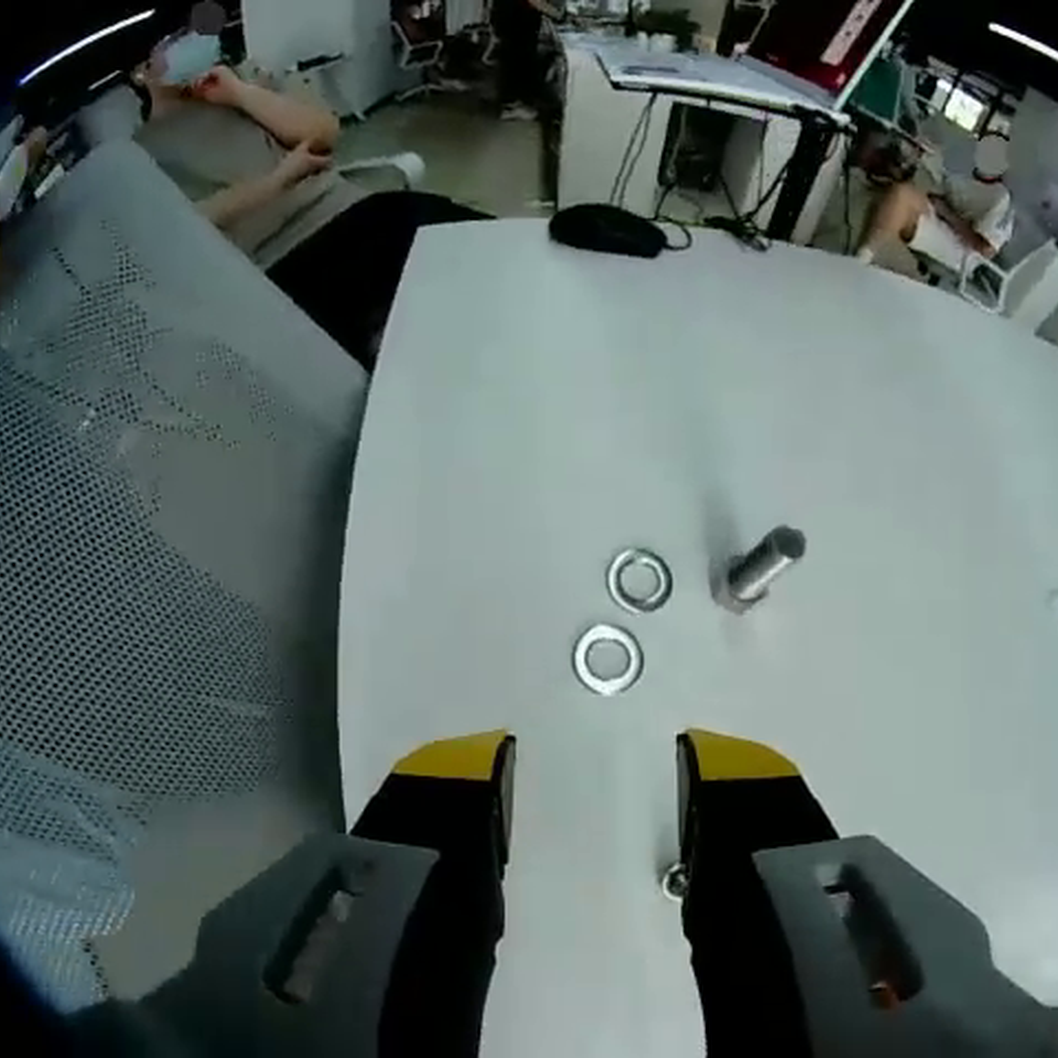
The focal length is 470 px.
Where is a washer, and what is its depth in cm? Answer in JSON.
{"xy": [600, 633], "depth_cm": 24.0}
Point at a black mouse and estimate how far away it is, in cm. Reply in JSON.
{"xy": [591, 225], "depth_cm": 36.8}
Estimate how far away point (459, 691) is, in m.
0.224
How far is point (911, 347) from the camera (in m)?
0.381
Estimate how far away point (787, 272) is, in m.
0.406
